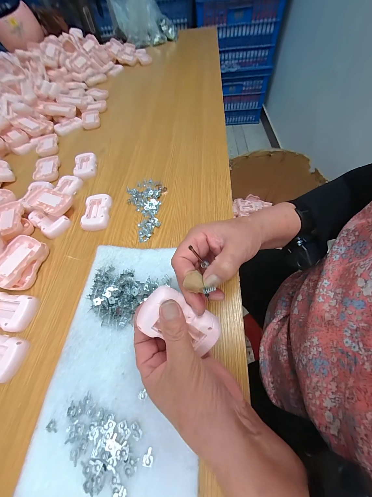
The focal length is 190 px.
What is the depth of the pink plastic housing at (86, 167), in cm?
48.3
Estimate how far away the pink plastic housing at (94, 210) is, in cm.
39.4
